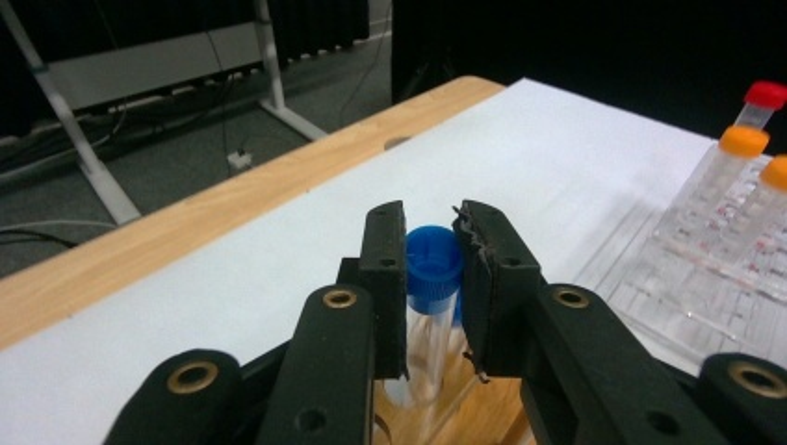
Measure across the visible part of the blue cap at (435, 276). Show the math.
Real size ≈ 2.1 cm
Endpoints: (435, 227), (435, 314)
Apparent size = 314 - 227 = 87 px
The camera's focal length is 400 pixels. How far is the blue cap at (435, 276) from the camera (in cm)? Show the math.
Depth = focal length · real size / apparent size = 400 · 2.1 / 87 = 9.7 cm
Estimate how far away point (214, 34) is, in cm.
149.4
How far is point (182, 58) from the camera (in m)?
1.465
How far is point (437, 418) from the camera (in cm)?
13.1
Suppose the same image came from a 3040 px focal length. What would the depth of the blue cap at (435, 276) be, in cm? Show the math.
Depth = focal length · real size / apparent size = 3040 · 2.1 / 87 = 73.4 cm
